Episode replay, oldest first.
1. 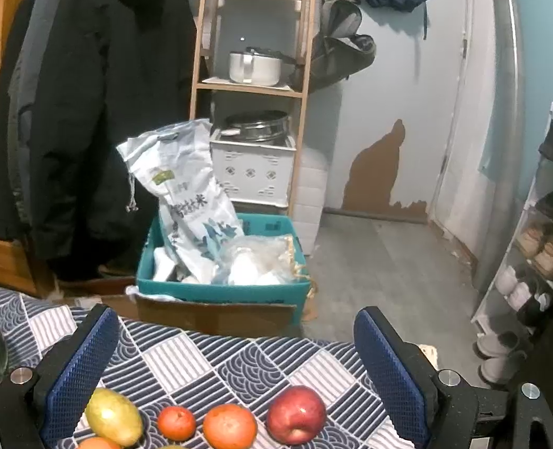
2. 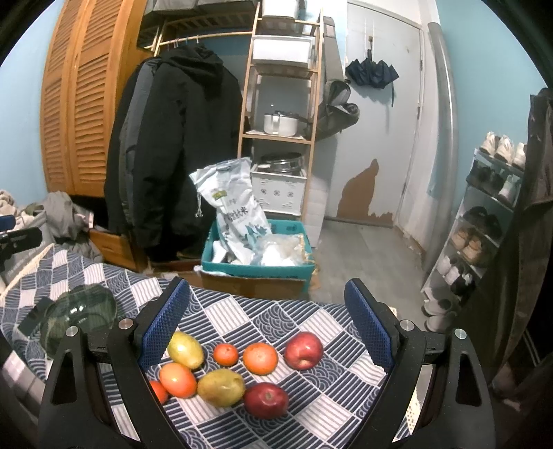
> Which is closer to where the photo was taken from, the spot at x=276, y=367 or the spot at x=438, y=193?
the spot at x=276, y=367
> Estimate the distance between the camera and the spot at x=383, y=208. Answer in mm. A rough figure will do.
1663 mm
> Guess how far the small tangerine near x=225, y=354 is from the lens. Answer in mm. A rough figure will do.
317 mm
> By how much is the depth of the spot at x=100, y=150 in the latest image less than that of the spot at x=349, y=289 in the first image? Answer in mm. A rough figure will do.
569 mm
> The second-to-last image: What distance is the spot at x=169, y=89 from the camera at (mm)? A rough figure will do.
718 mm
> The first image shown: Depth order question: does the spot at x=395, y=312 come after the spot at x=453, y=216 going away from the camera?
no
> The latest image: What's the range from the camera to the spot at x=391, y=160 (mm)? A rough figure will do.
1463 mm
